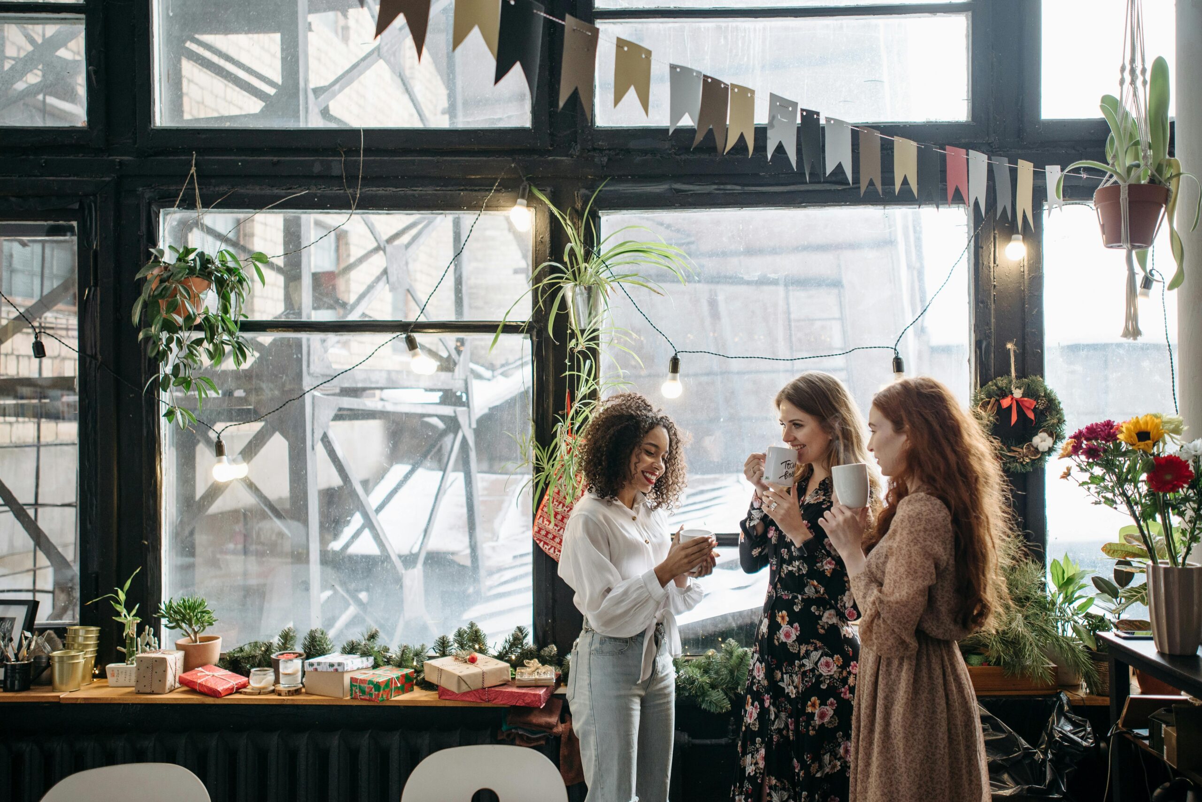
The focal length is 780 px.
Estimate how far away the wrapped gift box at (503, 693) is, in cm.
252.3
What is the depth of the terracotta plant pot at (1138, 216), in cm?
209.6
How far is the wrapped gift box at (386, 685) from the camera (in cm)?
259.4
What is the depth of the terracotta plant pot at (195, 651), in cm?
273.6
